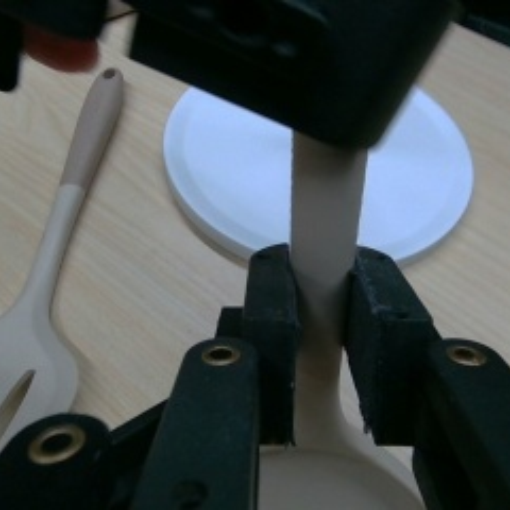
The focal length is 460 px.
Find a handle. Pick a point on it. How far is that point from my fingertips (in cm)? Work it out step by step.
Where the fingertips would meet: pixel (314, 281), depth ≈ 11.2 cm
Handle: pixel (100, 109), depth ≈ 30.8 cm
Forward = object depth - fingertip depth = 30.8 - 11.2 = 19.6 cm
Right of the fingertips ≈ -12.7 cm
Down from the fingertips ≈ -10.4 cm
Straight-line distance = √(forward² + right² + down²) = √(19.6² + (-12.7)² + (-10.4)²) = 25.6 cm
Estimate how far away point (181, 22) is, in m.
0.08
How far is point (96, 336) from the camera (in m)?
0.23
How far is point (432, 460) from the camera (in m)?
0.07
